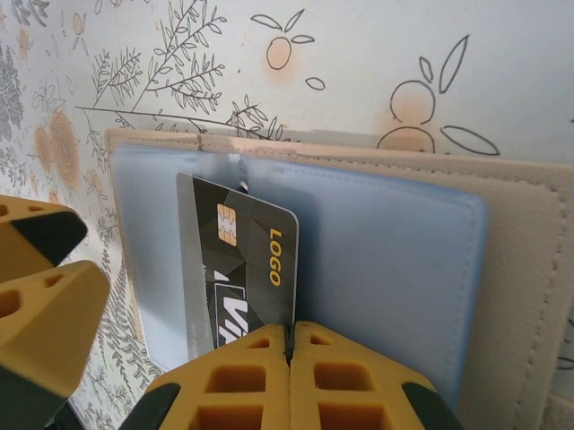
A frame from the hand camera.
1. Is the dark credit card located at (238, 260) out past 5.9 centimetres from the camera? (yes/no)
yes
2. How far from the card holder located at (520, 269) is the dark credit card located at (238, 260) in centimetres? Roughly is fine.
roughly 7 centimetres
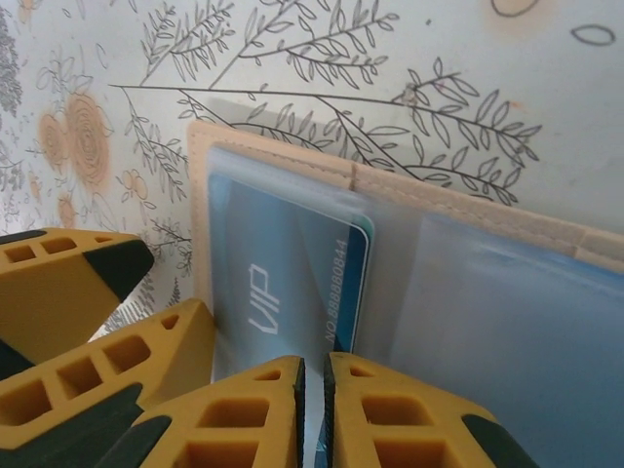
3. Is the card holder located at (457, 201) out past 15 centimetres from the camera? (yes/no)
no
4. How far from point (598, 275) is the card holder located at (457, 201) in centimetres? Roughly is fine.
roughly 3 centimetres
